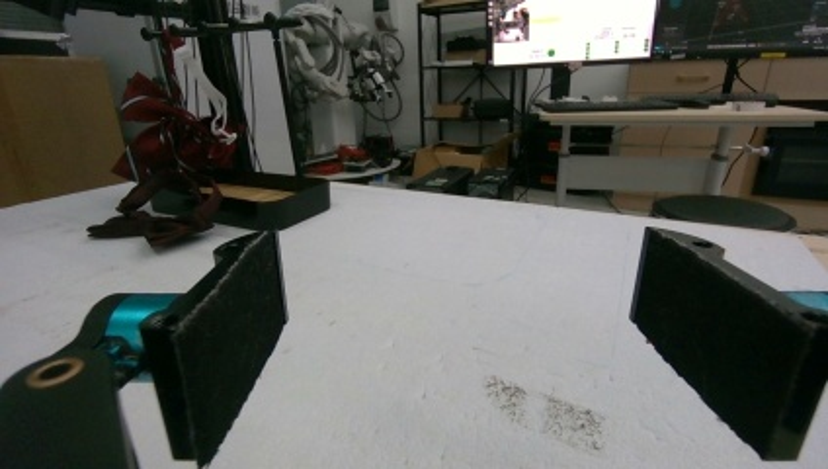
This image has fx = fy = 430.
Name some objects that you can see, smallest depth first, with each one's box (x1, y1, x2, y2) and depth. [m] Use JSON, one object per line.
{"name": "white desk", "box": [0, 184, 828, 469], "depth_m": 0.239}
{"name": "black tray", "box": [152, 172, 330, 231], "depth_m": 0.415}
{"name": "black stool", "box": [650, 195, 797, 231], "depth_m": 1.103}
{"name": "cardboard box", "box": [0, 57, 125, 207], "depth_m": 1.189}
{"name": "black keyboard", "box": [642, 92, 779, 107], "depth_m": 1.410}
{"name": "black keyboard", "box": [535, 100, 680, 113], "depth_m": 1.414}
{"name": "computer monitor", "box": [488, 0, 658, 66], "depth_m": 1.609}
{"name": "white desk", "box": [539, 106, 828, 205], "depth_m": 1.751}
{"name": "wooden cabinet", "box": [613, 59, 828, 231], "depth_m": 1.919}
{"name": "cardboard box", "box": [412, 133, 518, 178], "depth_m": 2.833}
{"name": "cardboard box", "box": [443, 49, 488, 64], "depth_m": 2.967}
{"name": "white desk", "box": [307, 158, 400, 182], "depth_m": 2.978}
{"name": "cardboard box", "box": [432, 104, 467, 119], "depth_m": 3.083}
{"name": "black metal shelf", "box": [418, 2, 527, 147], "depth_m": 3.135}

